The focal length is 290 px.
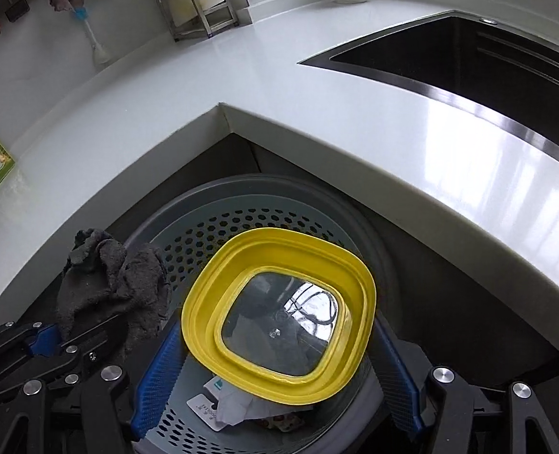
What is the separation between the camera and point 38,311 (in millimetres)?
222

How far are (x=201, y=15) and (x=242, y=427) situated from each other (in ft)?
2.33

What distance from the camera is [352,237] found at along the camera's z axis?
0.22m

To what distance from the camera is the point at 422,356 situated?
8.0cm

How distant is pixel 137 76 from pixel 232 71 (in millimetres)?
321

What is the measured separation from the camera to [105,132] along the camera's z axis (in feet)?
1.04

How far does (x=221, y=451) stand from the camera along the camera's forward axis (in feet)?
0.62

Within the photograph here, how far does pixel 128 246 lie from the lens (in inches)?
10.35

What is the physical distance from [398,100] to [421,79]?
272mm

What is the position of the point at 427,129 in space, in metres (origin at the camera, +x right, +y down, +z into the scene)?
(0.092, -0.062, 0.160)

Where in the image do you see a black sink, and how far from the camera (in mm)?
(491, 64), 363 mm

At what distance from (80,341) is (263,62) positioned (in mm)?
323

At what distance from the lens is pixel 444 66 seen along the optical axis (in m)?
0.40

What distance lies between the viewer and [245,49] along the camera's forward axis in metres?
0.37

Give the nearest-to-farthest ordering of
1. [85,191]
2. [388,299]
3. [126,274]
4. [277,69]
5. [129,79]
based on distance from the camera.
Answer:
[126,274] < [388,299] < [85,191] < [277,69] < [129,79]

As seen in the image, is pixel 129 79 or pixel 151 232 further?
pixel 129 79

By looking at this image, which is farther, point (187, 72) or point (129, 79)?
point (129, 79)

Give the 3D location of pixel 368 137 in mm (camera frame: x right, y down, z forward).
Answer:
(54, -55, 167)
